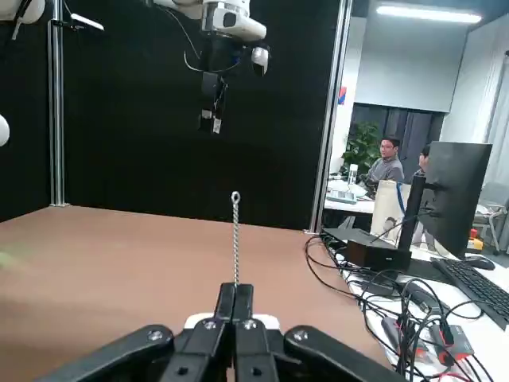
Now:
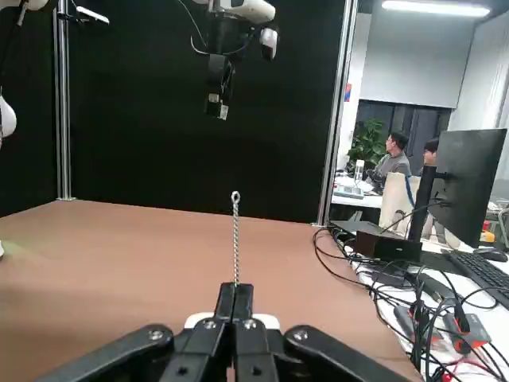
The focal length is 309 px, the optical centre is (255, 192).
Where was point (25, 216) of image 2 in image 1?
[18, 224]
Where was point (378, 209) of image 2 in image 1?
[371, 215]
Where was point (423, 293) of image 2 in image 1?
[411, 303]
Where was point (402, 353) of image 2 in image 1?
[388, 366]
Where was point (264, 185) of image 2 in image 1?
[257, 192]
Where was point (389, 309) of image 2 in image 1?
[377, 320]
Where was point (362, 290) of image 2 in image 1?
[351, 300]
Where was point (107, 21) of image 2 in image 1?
[102, 29]
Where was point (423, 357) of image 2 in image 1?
[407, 370]
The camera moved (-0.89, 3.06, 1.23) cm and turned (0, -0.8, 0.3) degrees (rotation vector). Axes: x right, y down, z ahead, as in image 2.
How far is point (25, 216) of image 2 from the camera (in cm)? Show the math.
In image 1: (18, 224)
Lens distortion: small
With the camera's turn undone = (18, 224) rotated by (0, 0.8, -0.3) degrees = (25, 225)
Shift in y = 225 − 216 = 9 px, too small to triangulate
Depth by eye ≈ 111.6 cm
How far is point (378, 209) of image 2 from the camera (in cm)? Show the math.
In image 1: (371, 215)
Lens distortion: small
With the camera's turn undone = (371, 215) rotated by (0, 0.8, -0.3) degrees = (376, 215)
Shift in y = 215 − 209 = 6 px, too small to triangulate
Depth by eye ≈ 198.9 cm
